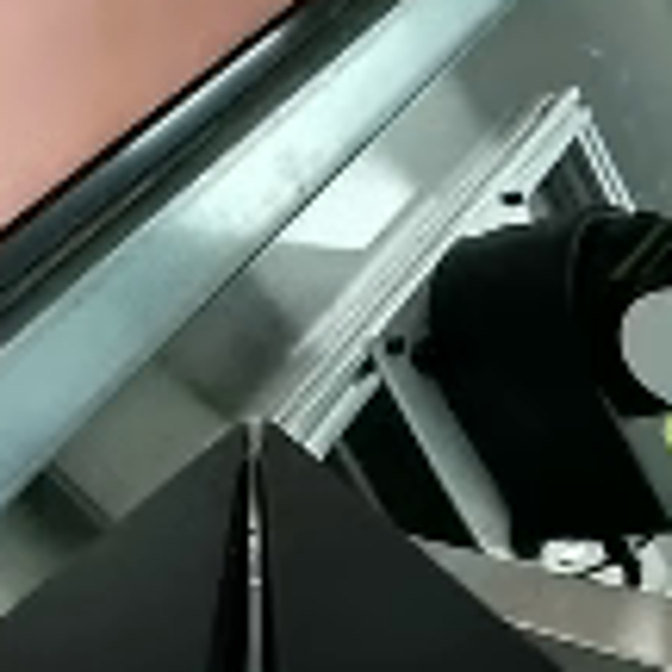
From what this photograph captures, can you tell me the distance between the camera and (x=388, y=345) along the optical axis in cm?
62.4

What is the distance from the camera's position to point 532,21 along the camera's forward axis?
2.597 ft

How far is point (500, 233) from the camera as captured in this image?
0.655 m

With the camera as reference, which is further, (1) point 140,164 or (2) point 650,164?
(2) point 650,164

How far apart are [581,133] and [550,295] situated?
205 mm

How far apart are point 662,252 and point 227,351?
0.552 feet

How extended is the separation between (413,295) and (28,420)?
20.2cm

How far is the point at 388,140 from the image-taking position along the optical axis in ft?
2.224

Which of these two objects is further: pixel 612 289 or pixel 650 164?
pixel 650 164

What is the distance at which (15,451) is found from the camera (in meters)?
0.491

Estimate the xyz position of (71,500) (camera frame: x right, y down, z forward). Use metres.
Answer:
(-0.089, 0.056, 0.505)

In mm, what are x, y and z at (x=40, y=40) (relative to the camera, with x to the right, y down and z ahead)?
(-108, -109, 540)

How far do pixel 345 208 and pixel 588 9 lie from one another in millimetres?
271

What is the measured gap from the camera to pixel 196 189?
0.577m

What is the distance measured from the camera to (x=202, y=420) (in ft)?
1.836

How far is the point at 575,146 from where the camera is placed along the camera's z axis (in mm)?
782

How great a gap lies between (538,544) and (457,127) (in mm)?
201

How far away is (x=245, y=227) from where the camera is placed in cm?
59.4

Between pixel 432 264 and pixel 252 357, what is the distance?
111 millimetres

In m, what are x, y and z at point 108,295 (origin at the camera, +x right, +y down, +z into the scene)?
(-0.081, -0.014, 0.534)
